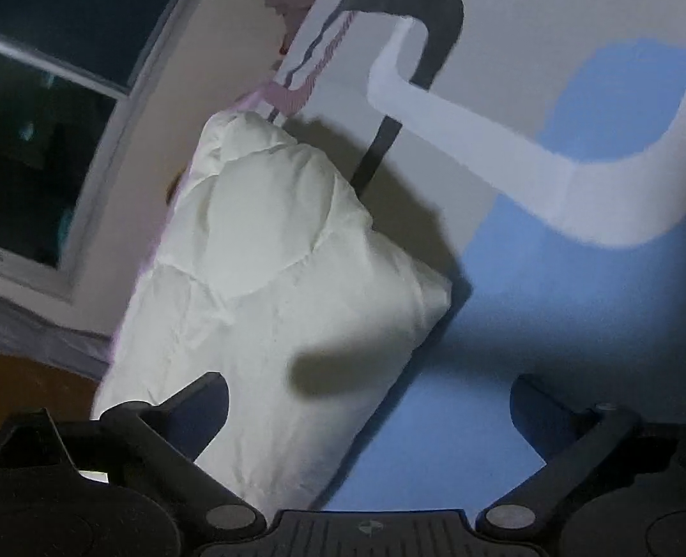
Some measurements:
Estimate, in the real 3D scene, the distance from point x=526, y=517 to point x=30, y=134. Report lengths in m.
2.06 meters
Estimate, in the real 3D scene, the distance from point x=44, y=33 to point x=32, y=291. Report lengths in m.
1.06 meters
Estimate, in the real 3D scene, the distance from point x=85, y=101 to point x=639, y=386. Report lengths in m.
1.97 meters
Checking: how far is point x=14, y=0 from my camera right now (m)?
1.27 meters
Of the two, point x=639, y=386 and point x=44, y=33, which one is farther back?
point x=44, y=33
